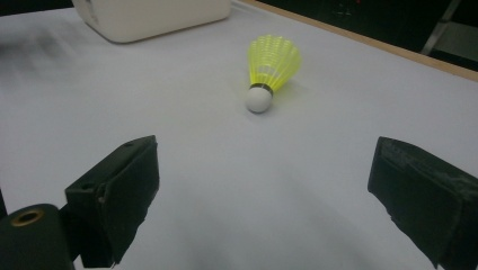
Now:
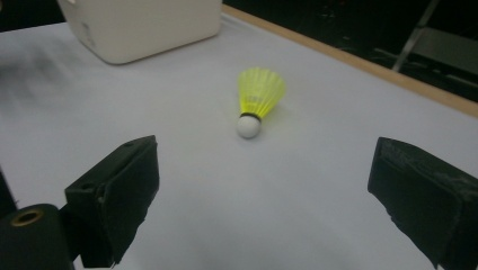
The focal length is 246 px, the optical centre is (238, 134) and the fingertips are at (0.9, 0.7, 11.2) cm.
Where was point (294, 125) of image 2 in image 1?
[310, 101]
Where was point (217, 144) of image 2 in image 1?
[223, 119]
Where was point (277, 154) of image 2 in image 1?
[291, 130]
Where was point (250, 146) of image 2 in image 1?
[260, 122]
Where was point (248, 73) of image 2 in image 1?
[259, 41]
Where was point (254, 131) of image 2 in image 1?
[264, 104]
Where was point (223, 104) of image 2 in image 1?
[232, 80]
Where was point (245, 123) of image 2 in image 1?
[255, 94]
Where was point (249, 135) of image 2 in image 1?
[258, 109]
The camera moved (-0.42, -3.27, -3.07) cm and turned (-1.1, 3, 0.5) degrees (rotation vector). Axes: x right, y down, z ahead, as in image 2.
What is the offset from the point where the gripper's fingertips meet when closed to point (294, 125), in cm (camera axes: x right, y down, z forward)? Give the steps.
In image 1: (310, 101)
Lens distortion: small
Corrected for the turn = (310, 101) rotated by (1.1, -3, -0.5) degrees = (296, 96)
Disparity in y = 96 - 125 = -29 px
Pixels from centre = 96 - 134 = -38 px
Depth = (focal length * move down - pixels from centre * move ahead) / disparity = (246 * (-3.27) - (-38) * (-3.07)) / (-29) = (-804.42 - 116.66) / (-29) = -921.08 / (-29) = 31.8 cm
Right of the camera = (x - centre x) * depth / focal length = (294 - 238) * 31.8 / 246 = 7.2 cm
Down from the camera = (y - centre y) * depth / focal length = (125 - 134) * 31.8 / 246 = -1.2 cm
Offset = (right, down, depth) - fingertips = (7.2, -1.2, 31.8) - (0.9, 0.7, 11.2) = (6.3, -1.9, 20.6) cm
Between the fingers? no
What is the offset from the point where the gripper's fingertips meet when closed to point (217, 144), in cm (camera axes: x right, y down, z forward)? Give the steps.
In image 1: (223, 119)
Lens distortion: small
Corrected for the turn = (223, 119) rotated by (1.1, -3, -0.5) degrees = (210, 114)
Disparity in y = 114 - 144 = -30 px
Pixels from centre = 114 - 134 = -20 px
Depth = (focal length * move down - pixels from centre * move ahead) / disparity = (246 * (-3.27) - (-20) * (-3.07)) / (-30) = (-804.42 - 61.4) / (-30) = -865.82 / (-30) = 28.9 cm
Right of the camera = (x - centre x) * depth / focal length = (217 - 238) * 28.9 / 246 = -2.5 cm
Down from the camera = (y - centre y) * depth / focal length = (144 - 134) * 28.9 / 246 = 1.2 cm
Offset = (right, down, depth) - fingertips = (-2.5, 1.2, 28.9) - (0.9, 0.7, 11.2) = (-3.4, 0.5, 17.7) cm
Between the fingers? no
